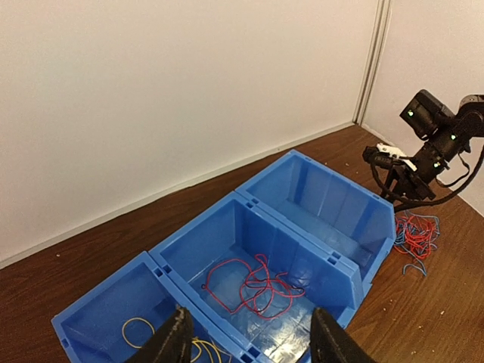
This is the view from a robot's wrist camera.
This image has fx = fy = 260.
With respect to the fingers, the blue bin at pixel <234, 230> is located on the left.
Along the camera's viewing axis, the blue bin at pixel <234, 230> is 412 mm out.
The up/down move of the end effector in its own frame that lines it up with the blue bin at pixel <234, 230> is 144 mm down.
